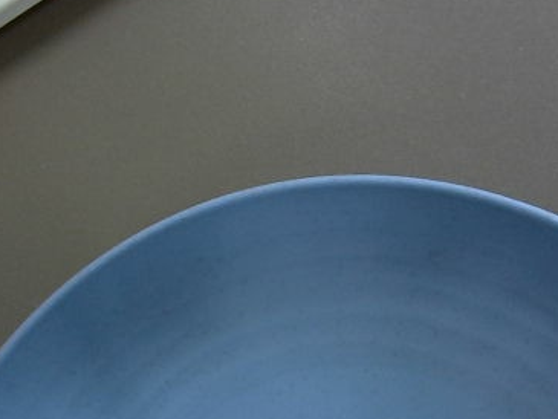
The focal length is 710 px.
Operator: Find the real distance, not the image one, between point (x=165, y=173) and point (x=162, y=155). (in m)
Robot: 0.007 m.
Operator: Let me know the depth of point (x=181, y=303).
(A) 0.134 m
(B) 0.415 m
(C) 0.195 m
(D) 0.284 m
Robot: C
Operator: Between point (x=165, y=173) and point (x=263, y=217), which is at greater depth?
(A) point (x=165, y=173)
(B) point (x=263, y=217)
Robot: A
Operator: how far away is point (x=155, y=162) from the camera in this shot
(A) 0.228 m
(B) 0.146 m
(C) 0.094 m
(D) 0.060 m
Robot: A
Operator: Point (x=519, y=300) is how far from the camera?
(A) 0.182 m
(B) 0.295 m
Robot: A
